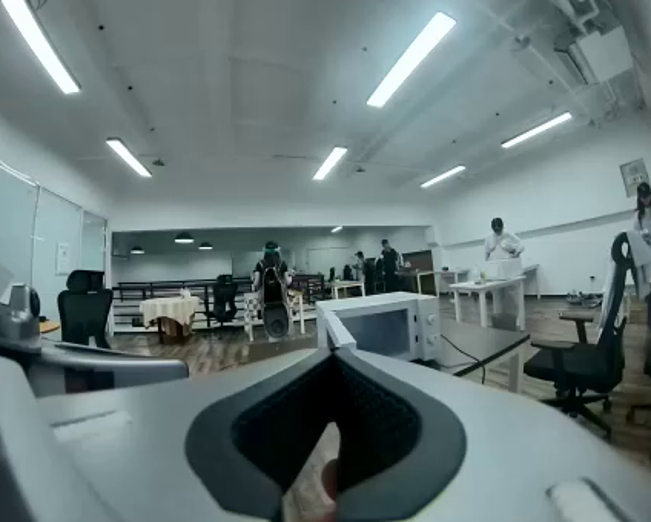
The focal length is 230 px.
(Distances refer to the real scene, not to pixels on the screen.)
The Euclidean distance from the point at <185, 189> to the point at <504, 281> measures 5.93m.
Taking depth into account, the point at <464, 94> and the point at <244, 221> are 4.74m apart.
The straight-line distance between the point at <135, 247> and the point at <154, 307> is 2.99m.
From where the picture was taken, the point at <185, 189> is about 4.47m away.
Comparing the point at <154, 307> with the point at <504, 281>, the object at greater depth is the point at <154, 307>.
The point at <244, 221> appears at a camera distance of 4.89m.
